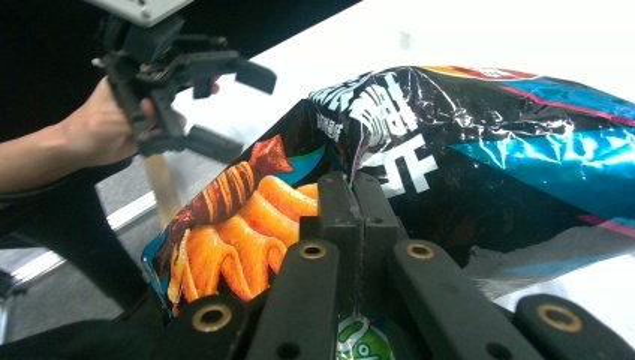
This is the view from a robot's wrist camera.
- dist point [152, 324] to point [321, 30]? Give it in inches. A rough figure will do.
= 18
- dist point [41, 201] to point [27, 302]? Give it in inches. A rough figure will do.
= 45
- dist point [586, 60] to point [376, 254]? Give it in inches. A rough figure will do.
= 16
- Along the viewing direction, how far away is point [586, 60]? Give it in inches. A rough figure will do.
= 13
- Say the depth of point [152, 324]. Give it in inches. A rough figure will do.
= 15
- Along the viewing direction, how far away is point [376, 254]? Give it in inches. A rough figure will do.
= 3
